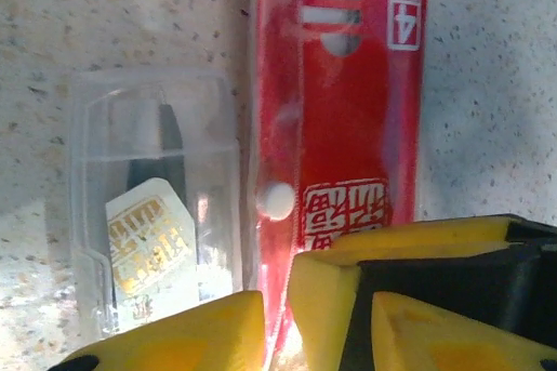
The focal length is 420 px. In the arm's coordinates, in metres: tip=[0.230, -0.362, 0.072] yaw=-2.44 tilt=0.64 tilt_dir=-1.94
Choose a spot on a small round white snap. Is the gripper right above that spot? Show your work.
Small round white snap: pixel (277, 199)
Going straight down, the gripper lands at: (222, 234)
Gap right in the image ≈ 0.016 m
Gap up in the image ≈ 0.013 m
Image right, in the arm's axes = (cos(yaw), sin(yaw)) = (cos(-2.44), sin(-2.44)) = (-0.764, -0.645)
Image up, in the arm's axes = (-sin(yaw), cos(yaw)) = (0.645, -0.764)
Move = gap right × image right + gap up × image up = 0.016 × (-0.764, -0.645) + 0.013 × (0.645, -0.764) = (-0.004, -0.020) m
Goal = tip + move = (0.230, -0.362) + (-0.004, -0.020) = (0.226, -0.382) m
Length of the move = √((-0.004)² + (-0.020)²) = 0.02040 m
Lined up (within 0.02 m)? 0.02040 ≥ 0.02, so no
